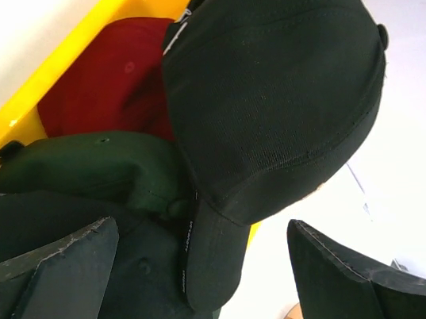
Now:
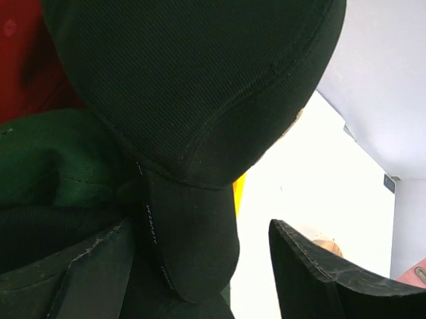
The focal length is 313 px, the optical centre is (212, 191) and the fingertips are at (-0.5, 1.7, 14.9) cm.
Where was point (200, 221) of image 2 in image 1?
[220, 246]
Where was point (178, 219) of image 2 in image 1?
[207, 238]
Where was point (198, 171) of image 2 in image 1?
[233, 208]
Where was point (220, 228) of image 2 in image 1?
[233, 257]
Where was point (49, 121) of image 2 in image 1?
[137, 142]
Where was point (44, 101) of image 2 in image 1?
[134, 121]
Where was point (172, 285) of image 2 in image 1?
[185, 288]
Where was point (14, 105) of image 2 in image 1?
[112, 120]
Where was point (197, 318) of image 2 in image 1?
out of view
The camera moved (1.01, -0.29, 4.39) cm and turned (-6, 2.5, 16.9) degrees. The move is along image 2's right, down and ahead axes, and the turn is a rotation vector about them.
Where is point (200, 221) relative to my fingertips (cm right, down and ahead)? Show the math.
In image 1: (220, 246)
Lens distortion: small
With the camera's turn undone = (220, 246) rotated by (6, -2.5, -16.9) degrees = (217, 210)
Disparity in x = 217 - 200 = 17 px
Pixels from centre = 217 - 212 = 5 px
Depth = (focal length * move right - pixels from centre * move ahead) / disparity = (313 * 1.01 - 5 * 4.39) / 17 = (316.13 - 21.95) / 17 = 294.18 / 17 = 17.3 cm
Right of the camera = (x - centre x) * depth / focal length = (200 - 212) * 17.3 / 313 = -0.7 cm
Down from the camera = (y - centre y) * depth / focal length = (221 - 191) * 17.3 / 313 = 1.7 cm
From the fingertips = (right, down, depth) - fingertips = (-0.7, 1.7, 17.3) - (-0.5, 1.7, 14.9) = (-0.2, 0.0, 2.4) cm
If I closed now, would that point be between the fingertips? no
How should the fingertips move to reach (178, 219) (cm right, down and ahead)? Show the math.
In image 1: (207, 238)
Lens distortion: small
With the camera's turn undone = (207, 238) rotated by (6, -2.5, -16.9) degrees = (203, 207)
Disparity in x = 203 - 178 = 25 px
Pixels from centre = 203 - 212 = -9 px
Depth = (focal length * move right - pixels from centre * move ahead) / disparity = (313 * 1.01 - (-9) * 4.39) / 25 = (316.13 - (-39.51)) / 25 = 355.64 / 25 = 14.2 cm
Right of the camera = (x - centre x) * depth / focal length = (178 - 212) * 14.2 / 313 = -1.5 cm
Down from the camera = (y - centre y) * depth / focal length = (219 - 191) * 14.2 / 313 = 1.3 cm
From the fingertips = (right, down, depth) - fingertips = (-1.5, 1.3, 14.2) - (-0.5, 1.7, 14.9) = (-1.0, -0.4, -0.7) cm
If I closed now, would that point be between the fingertips? yes
